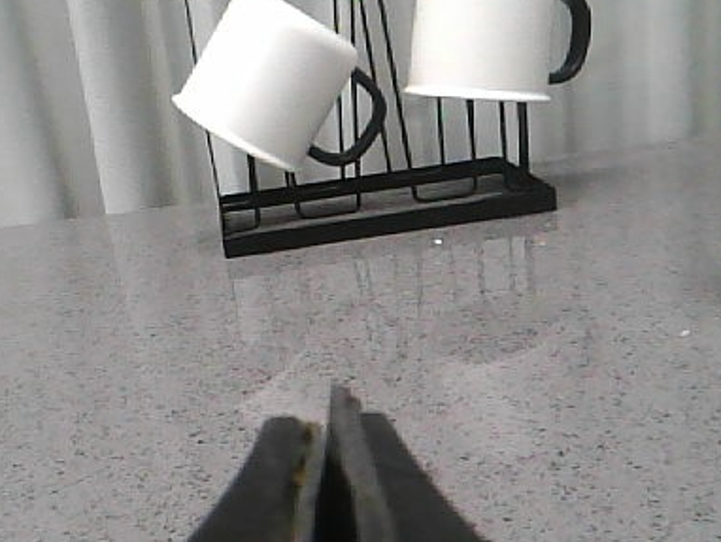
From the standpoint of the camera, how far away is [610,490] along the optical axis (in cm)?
30.9

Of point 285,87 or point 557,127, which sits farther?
point 557,127

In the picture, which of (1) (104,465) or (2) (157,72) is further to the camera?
(2) (157,72)

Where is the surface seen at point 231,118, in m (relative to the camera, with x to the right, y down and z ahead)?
(-0.078, -0.092, 0.552)

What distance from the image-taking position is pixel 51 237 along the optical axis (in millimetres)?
722

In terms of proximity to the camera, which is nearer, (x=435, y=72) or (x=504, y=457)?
(x=504, y=457)

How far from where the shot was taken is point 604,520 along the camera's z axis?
0.29 metres

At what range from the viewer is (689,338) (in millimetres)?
415

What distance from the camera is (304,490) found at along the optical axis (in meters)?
0.09

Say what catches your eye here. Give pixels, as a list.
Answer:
- black wire rack (378, 191)

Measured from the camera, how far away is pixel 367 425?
111mm

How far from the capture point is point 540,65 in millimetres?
580

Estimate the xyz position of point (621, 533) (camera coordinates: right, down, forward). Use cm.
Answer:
(7.9, 7.9, 28.6)

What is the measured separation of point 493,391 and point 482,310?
3.72 inches

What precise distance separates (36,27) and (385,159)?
0.30m

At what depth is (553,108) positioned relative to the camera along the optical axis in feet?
2.62

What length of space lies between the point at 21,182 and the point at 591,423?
573mm

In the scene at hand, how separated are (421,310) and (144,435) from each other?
0.545ft
